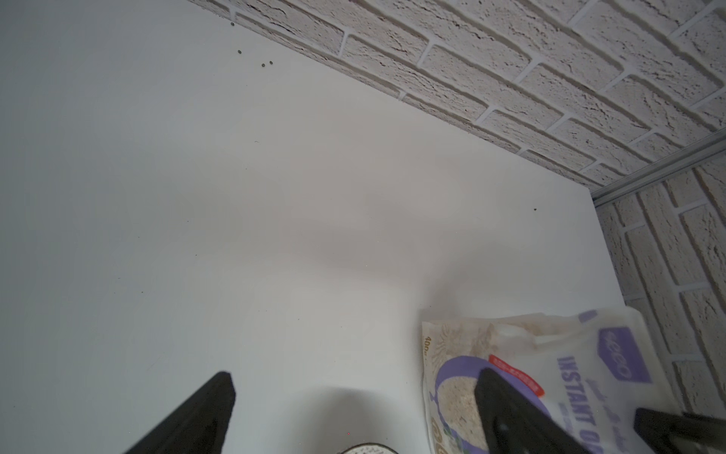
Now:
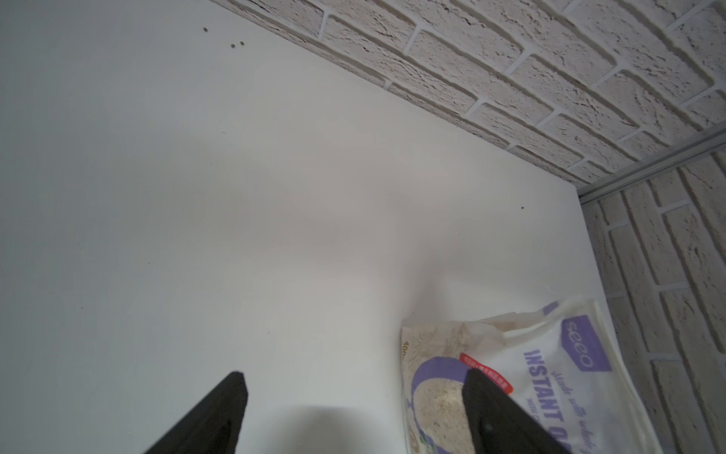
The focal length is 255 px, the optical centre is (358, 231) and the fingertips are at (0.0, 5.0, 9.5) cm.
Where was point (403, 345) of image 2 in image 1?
[425, 340]
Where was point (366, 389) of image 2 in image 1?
[387, 377]
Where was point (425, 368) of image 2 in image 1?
[451, 366]
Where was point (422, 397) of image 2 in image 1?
[447, 393]
